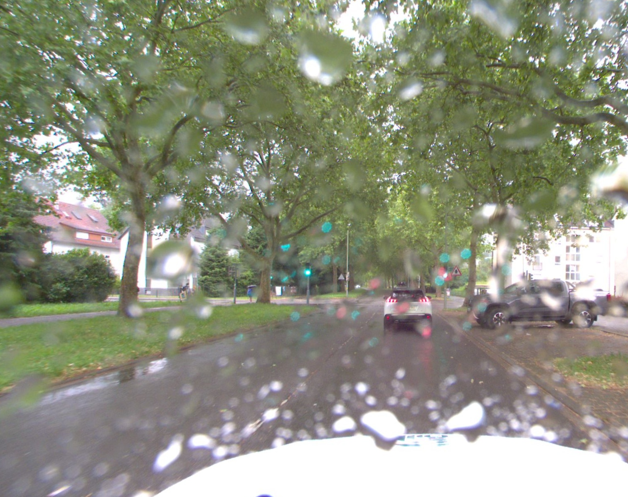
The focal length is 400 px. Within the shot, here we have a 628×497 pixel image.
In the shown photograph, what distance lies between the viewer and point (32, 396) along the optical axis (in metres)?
6.84

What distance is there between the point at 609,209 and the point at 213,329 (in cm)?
1799

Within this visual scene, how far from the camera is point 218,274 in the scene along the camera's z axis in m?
52.7

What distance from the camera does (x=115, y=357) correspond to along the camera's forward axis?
9.08 meters

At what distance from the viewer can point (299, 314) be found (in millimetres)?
22048

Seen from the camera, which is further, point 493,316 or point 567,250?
point 567,250

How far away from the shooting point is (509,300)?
13255mm

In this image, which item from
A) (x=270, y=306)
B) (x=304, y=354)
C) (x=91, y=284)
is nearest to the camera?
(x=304, y=354)

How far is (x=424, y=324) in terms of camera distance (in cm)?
1350

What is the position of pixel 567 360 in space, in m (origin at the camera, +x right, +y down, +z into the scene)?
(4.72, 2.05, 6.59)

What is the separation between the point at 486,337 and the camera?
11.0 metres

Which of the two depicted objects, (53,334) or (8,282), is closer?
(53,334)

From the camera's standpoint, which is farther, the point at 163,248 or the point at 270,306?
the point at 163,248

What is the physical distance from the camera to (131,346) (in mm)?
10171

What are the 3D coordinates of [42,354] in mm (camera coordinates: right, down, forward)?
(-4961, 2042, 8984)

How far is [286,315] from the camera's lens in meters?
20.1

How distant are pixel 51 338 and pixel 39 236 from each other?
2384 centimetres

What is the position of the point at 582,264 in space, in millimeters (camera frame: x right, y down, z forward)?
(35576, 1862, 47208)

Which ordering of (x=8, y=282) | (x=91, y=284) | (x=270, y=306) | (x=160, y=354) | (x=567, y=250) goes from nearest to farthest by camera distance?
1. (x=160, y=354)
2. (x=270, y=306)
3. (x=8, y=282)
4. (x=91, y=284)
5. (x=567, y=250)

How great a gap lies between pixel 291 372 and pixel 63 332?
7.83 metres

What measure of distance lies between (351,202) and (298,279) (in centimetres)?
4301

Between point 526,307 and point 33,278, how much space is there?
30.3m

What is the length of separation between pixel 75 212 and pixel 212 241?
2843 centimetres
